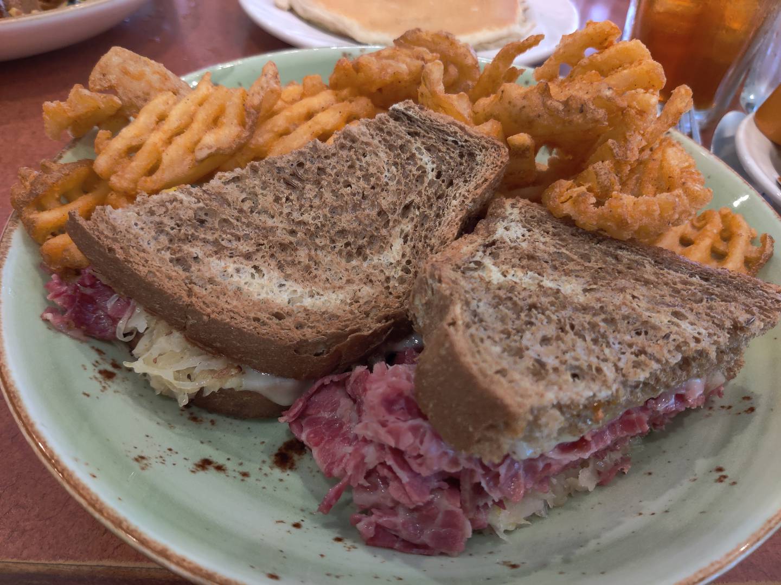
- the waffle fry near (175, 139)-the shredded corned beef near (427, 468) closer to camera: shredded corned beef
- the waffle fry near (175, 139) span (inches): 2.2
- spatial distance the sandwich half near (281, 260) to the golden waffle fry near (633, 195) (inches): 4.4
- the sandwich half near (281, 260) span (inches): 5.6
